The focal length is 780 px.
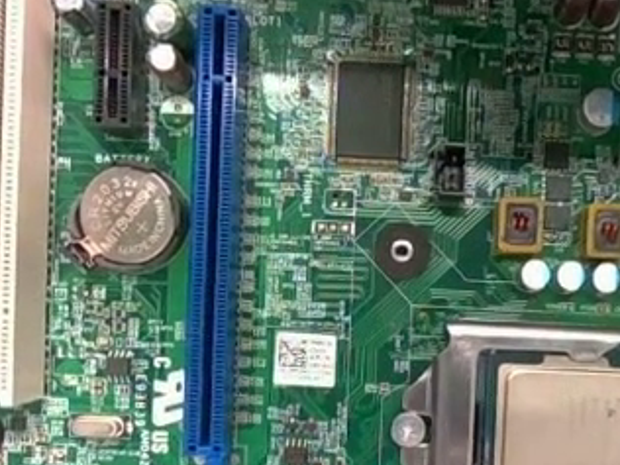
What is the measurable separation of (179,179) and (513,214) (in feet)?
0.232

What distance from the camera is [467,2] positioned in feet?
0.551

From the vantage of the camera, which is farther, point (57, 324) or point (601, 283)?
point (57, 324)

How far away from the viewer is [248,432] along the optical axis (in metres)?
0.166

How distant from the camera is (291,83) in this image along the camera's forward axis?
172 mm

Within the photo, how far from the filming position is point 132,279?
17.2cm

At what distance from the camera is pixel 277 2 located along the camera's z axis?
0.173m

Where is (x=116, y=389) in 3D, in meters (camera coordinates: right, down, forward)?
(-0.041, 0.034, 0.171)

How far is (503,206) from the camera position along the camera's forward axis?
155 millimetres

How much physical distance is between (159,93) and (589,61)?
0.091 meters

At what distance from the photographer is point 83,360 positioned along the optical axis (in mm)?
172

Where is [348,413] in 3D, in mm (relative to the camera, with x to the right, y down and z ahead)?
(8, 39, 164)

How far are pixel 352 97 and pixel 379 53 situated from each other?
1.1 cm

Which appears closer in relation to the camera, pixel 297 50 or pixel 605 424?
pixel 605 424

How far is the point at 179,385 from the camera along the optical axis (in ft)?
0.554

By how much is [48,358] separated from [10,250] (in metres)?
0.026

